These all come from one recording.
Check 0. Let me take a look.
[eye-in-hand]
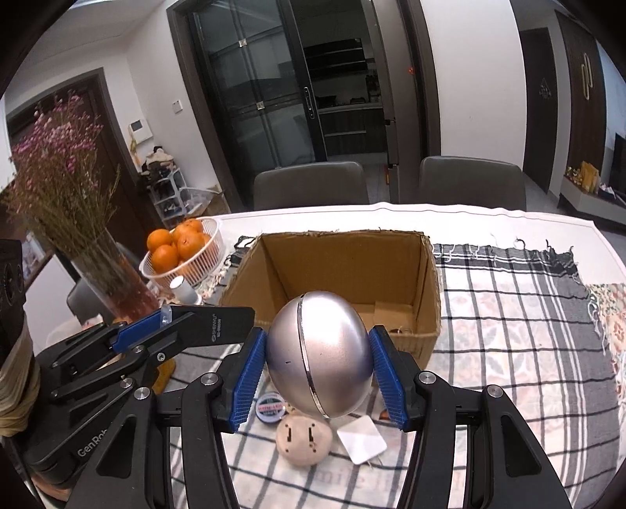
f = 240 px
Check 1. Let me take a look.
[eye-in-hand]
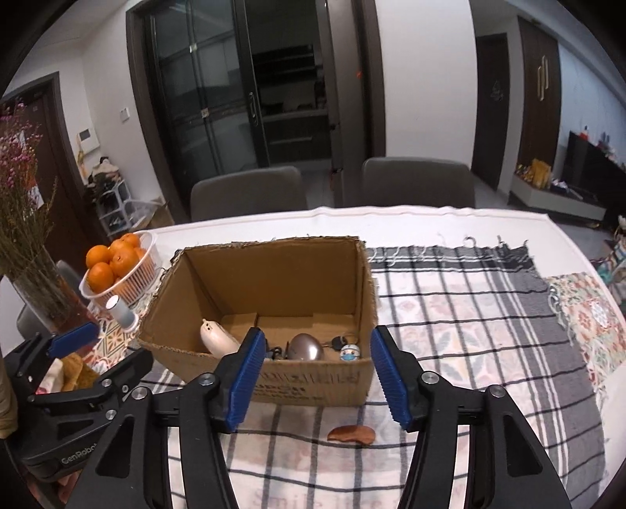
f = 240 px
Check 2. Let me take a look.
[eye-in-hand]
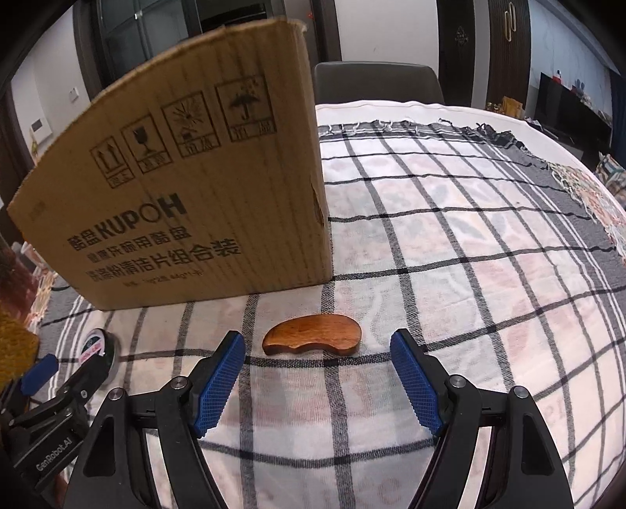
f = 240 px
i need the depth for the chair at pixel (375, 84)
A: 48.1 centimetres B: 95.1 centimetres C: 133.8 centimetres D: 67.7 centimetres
A: 48.1 centimetres
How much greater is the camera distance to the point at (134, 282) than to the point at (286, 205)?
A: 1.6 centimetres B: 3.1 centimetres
B: 3.1 centimetres
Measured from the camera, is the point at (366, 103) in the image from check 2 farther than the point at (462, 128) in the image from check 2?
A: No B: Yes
B: Yes
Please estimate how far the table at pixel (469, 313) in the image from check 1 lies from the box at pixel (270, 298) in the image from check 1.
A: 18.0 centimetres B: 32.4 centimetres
B: 32.4 centimetres
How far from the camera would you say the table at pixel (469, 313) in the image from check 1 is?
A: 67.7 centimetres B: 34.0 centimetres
B: 34.0 centimetres
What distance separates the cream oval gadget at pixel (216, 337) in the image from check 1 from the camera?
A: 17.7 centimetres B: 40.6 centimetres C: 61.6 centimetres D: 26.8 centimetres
D: 26.8 centimetres
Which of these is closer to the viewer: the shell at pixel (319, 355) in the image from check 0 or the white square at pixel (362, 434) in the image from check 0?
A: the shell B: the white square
A: the shell
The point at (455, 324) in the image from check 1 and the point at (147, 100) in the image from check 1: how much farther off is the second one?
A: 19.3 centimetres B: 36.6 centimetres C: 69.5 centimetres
C: 69.5 centimetres
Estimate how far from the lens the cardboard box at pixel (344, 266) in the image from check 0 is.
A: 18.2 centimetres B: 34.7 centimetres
B: 34.7 centimetres
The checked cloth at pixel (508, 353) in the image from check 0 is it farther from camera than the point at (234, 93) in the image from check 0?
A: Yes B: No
B: No
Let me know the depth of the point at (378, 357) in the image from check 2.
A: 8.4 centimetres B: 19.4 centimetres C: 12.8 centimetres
C: 12.8 centimetres
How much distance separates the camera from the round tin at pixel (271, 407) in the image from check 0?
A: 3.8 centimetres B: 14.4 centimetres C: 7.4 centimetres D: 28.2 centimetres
D: 28.2 centimetres
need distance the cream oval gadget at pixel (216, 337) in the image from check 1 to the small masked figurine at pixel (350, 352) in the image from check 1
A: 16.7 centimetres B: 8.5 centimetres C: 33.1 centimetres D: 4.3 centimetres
A: 16.7 centimetres
